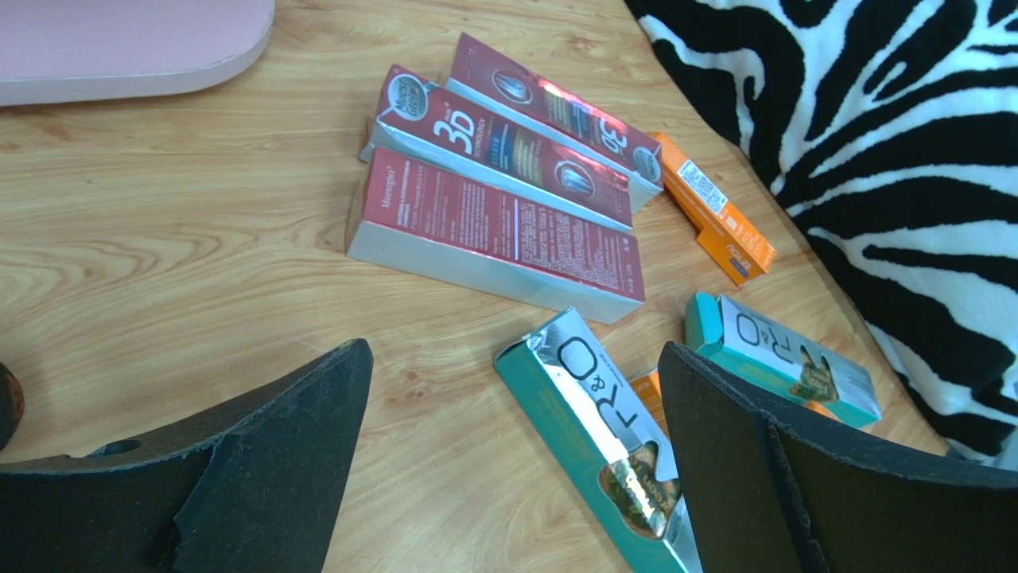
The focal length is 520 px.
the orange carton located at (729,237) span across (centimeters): 4
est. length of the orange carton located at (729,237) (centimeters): 14
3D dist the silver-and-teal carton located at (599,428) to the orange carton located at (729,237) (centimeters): 26
